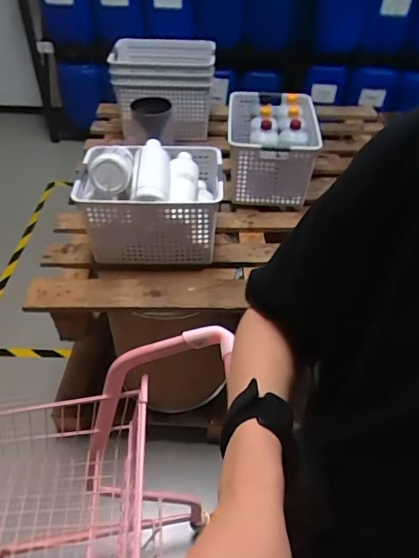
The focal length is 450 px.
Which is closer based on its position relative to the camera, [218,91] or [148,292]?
[148,292]

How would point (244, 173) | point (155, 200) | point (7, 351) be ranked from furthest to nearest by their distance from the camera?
point (7, 351)
point (244, 173)
point (155, 200)

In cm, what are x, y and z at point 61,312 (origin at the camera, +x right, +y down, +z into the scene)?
(-36.2, 8.1, 109.3)

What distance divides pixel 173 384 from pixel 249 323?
102.3cm

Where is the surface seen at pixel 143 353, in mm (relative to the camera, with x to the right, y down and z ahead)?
(-106, 120, 724)

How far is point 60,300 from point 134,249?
0.218 metres

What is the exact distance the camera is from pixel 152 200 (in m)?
1.020

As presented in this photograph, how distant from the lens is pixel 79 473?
0.854m

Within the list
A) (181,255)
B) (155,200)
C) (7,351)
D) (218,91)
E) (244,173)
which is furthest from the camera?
(218,91)

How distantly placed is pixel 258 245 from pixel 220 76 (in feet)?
5.350

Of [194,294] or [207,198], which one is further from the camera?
[207,198]

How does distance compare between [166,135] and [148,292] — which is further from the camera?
[166,135]

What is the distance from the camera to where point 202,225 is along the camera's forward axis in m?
1.085

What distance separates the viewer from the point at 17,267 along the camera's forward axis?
6.547 feet

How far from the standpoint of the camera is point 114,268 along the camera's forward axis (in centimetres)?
119.5

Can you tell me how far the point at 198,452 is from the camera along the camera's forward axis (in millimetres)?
1476

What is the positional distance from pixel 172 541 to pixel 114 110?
158.2cm

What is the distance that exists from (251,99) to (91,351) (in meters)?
0.934

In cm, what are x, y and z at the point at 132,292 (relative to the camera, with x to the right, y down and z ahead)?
(-18.9, 3.3, 110.2)

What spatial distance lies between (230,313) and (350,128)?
3.665 feet

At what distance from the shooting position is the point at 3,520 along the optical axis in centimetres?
78.1

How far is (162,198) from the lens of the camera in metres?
1.032

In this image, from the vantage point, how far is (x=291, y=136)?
1.296m
